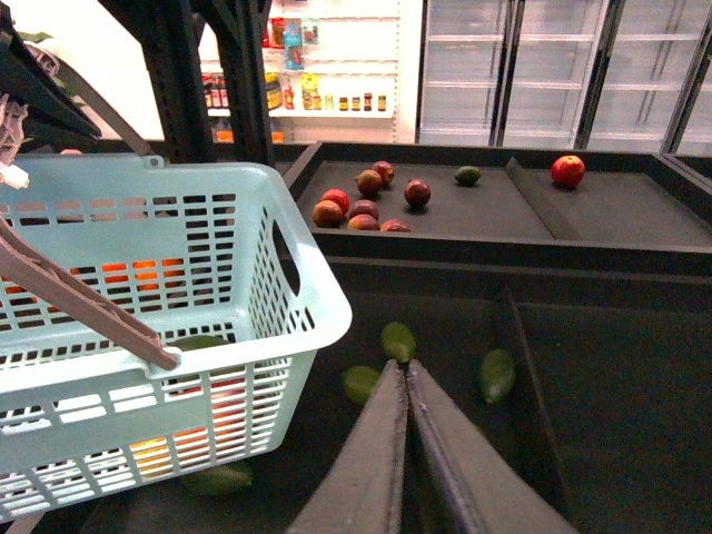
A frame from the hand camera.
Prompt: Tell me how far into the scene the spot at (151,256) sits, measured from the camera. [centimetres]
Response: 49.3

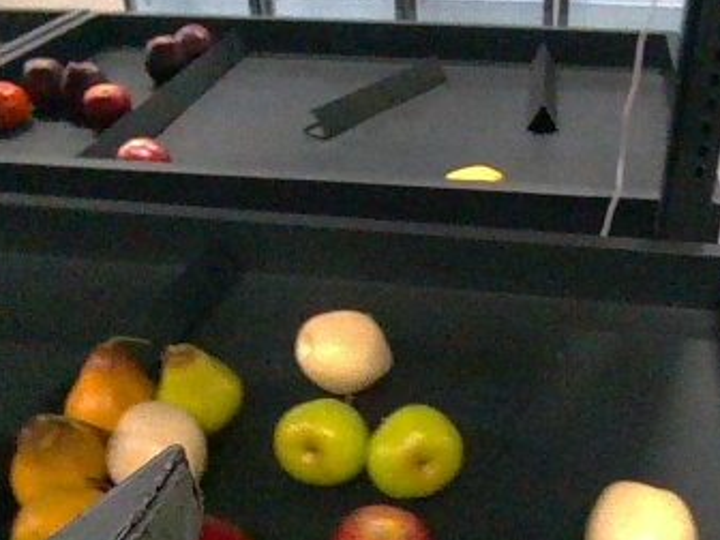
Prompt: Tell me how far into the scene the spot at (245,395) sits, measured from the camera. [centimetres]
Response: 78.8

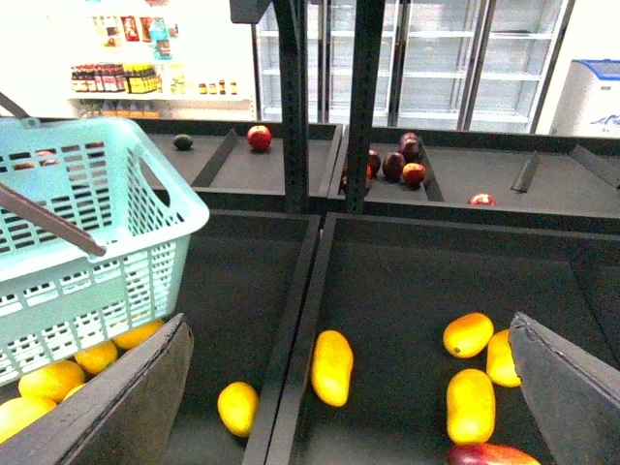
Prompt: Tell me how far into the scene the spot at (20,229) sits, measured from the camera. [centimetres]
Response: 55.9

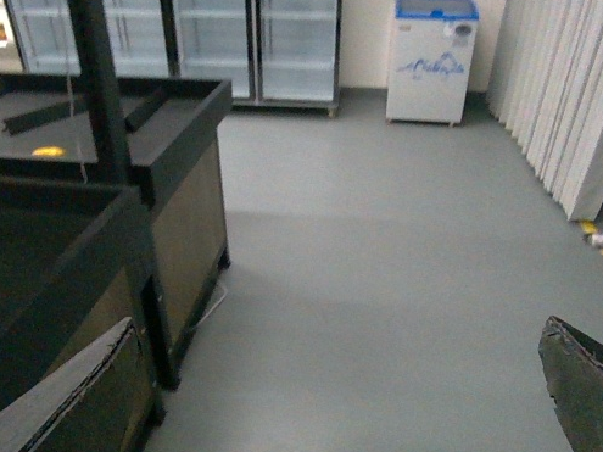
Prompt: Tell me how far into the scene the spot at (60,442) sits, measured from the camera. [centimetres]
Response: 7.1

